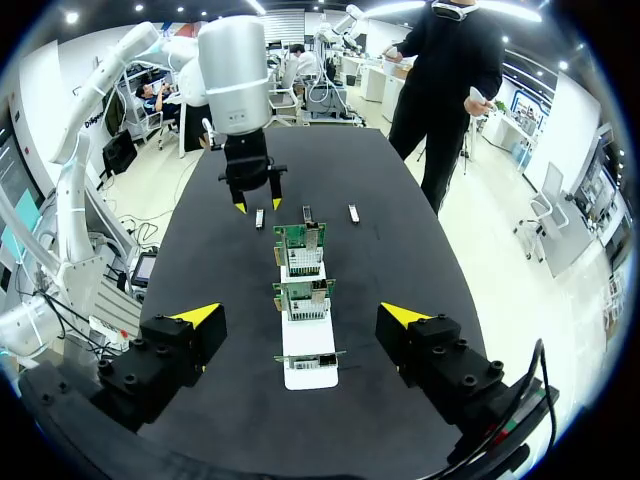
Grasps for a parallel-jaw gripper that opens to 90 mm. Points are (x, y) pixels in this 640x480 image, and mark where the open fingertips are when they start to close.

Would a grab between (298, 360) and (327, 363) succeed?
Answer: No

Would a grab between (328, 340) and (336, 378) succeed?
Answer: Yes

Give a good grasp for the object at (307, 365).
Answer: [[311, 348], [314, 375]]

